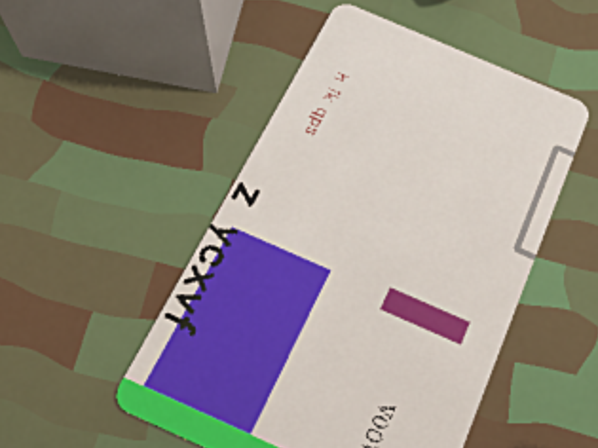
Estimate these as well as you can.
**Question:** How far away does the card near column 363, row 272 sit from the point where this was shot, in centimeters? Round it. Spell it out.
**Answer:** fifteen centimetres

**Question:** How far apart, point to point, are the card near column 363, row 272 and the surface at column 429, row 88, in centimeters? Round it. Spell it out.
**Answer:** four centimetres

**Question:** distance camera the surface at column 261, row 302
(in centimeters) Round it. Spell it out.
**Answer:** fifteen centimetres

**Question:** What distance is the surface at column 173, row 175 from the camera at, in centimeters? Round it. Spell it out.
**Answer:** sixteen centimetres

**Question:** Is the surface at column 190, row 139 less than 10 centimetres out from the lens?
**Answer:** no

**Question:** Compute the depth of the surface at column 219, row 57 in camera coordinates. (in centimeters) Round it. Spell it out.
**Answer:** sixteen centimetres

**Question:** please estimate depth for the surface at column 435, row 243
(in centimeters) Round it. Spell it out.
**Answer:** sixteen centimetres

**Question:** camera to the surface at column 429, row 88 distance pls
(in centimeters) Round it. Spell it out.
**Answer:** seventeen centimetres

